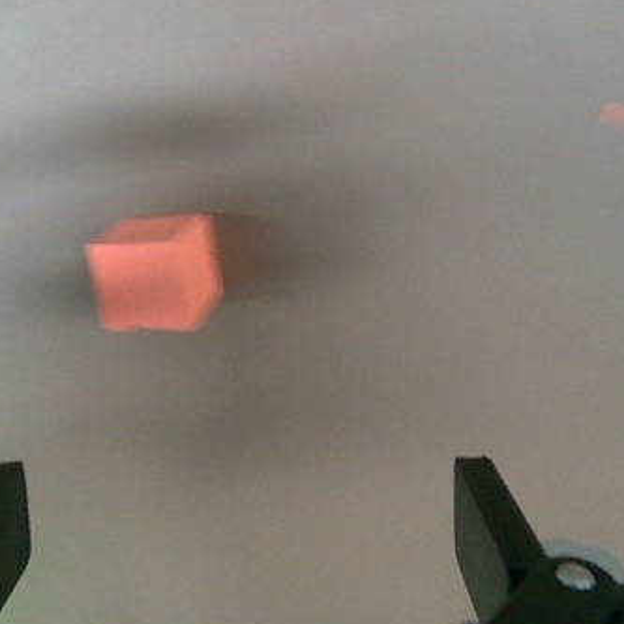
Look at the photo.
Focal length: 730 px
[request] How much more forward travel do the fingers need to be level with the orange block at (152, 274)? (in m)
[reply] 0.264
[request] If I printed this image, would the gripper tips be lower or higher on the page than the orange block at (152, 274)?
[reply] lower
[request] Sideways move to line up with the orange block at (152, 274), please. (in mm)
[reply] 67 to the left
